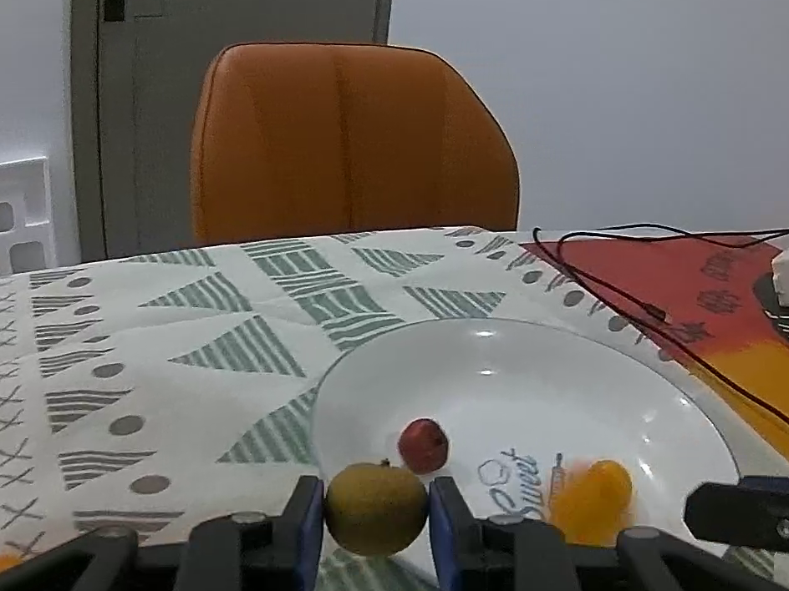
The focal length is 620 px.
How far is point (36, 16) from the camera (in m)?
1.20
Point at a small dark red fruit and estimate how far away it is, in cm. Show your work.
Pixel: (425, 445)
Edges: (400, 458), (446, 435)
Span in pixels = √((446 - 400)² + (458 - 435)²) = 51 px
Real span ≈ 2.3 cm
Depth = focal length · real span / span in pixels = 620 · 2.3 / 51 = 28.0 cm
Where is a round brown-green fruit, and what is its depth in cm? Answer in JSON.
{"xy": [376, 520], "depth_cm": 12.9}
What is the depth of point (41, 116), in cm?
132.7
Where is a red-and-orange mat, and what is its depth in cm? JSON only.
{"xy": [679, 280], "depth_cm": 56.9}
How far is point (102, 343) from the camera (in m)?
0.35
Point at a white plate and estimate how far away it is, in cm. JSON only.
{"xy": [554, 364], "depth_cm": 34.4}
